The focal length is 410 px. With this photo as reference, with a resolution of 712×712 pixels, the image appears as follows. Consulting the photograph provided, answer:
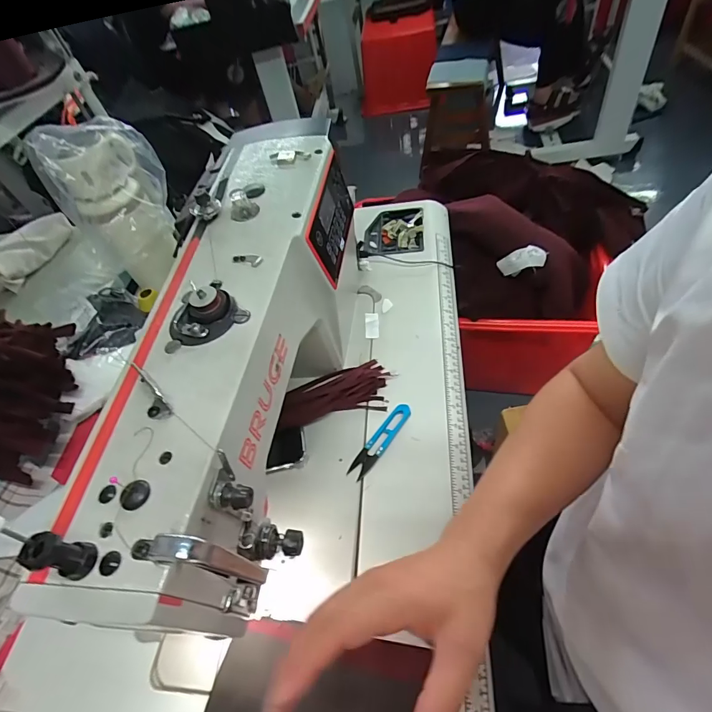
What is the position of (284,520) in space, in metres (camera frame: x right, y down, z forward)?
(-0.074, 0.170, 0.427)

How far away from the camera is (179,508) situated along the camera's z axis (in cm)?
22.8

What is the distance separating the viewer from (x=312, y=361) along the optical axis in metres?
0.496

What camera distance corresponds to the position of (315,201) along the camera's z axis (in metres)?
0.401

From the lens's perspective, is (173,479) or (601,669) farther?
(601,669)

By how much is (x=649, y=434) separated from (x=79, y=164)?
0.587 meters

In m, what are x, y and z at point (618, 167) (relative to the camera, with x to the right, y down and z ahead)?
(1.055, -0.757, 1.653)

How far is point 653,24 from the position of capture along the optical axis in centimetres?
130.8

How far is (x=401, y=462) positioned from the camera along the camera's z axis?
0.455 m

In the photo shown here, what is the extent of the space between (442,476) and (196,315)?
0.298 meters

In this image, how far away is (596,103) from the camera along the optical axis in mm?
1790

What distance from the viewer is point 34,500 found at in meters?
0.481

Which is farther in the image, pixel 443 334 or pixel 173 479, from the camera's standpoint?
pixel 443 334

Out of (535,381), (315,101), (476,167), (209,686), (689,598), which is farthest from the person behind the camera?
(315,101)

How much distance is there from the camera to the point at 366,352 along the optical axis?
542 millimetres

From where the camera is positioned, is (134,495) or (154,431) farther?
(154,431)

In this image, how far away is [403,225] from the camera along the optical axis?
26.57 inches

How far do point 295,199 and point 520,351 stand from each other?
34.74 inches

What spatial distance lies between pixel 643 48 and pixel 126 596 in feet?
6.371

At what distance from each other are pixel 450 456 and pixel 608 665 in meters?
0.208

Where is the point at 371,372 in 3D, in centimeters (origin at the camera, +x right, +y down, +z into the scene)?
(2.0, 2.0, 51.0)

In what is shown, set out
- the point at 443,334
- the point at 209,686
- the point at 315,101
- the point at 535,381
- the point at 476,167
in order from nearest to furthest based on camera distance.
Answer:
the point at 209,686
the point at 443,334
the point at 476,167
the point at 535,381
the point at 315,101

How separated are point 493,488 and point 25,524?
49.7 centimetres
